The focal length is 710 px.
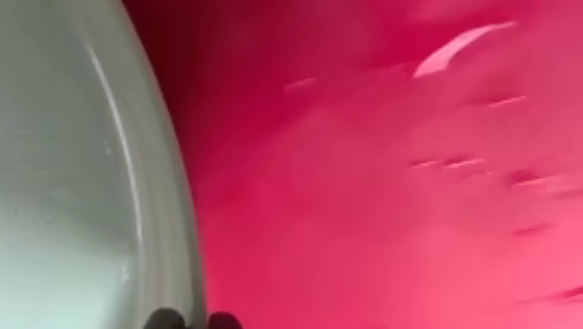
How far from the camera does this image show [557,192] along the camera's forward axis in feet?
0.348

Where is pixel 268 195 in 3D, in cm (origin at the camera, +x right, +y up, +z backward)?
(-0.4, -0.4, -10.9)

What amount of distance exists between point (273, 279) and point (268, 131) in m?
0.025

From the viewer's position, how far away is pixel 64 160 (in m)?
0.105

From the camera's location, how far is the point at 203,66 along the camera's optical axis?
0.101 metres

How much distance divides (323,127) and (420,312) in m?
0.034

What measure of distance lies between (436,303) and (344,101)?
0.035 meters

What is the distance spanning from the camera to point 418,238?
4.34 inches

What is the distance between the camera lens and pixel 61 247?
110mm

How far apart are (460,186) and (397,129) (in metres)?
0.012

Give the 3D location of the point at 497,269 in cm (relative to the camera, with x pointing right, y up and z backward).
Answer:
(3.0, -1.5, -11.1)

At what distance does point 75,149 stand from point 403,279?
0.054 metres

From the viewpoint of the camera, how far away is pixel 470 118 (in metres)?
0.102

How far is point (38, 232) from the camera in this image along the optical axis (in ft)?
0.358

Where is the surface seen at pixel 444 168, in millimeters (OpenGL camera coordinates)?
(21, 0, -106)

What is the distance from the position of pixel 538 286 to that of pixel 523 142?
23mm

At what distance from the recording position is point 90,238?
0.359 ft

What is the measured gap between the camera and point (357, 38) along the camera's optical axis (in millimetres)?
99
